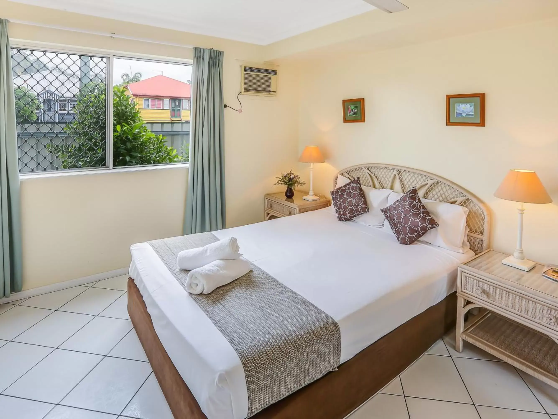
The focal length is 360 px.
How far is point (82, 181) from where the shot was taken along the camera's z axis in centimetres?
326

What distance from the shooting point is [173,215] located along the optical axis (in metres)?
3.87

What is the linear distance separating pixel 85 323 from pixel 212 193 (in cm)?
172

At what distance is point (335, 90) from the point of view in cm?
399

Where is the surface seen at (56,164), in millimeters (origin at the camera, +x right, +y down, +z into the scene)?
(-1978, -402, 3221)

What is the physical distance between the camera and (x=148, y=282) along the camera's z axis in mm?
2214

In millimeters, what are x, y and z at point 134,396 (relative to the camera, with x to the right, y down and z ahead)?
(-830, 1076, 2076)

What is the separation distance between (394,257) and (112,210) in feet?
8.60

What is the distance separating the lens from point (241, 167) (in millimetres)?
4210

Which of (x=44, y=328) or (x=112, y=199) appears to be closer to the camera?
(x=44, y=328)

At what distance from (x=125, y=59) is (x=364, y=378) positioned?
337cm

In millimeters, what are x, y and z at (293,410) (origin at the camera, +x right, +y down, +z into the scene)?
(67, 906, 1612)

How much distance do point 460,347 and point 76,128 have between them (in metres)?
3.63

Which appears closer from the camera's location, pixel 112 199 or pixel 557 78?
pixel 557 78

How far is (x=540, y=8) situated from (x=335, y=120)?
2.17m

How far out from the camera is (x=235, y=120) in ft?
13.3

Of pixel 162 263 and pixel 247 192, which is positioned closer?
pixel 162 263

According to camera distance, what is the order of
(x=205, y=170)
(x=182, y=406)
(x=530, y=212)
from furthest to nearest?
(x=205, y=170) > (x=530, y=212) > (x=182, y=406)

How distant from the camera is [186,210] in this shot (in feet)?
12.7

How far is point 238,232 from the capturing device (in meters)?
3.10

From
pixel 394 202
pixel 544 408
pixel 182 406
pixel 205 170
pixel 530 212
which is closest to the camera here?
pixel 182 406

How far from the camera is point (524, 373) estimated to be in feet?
7.45

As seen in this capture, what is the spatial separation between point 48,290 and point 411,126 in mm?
3596
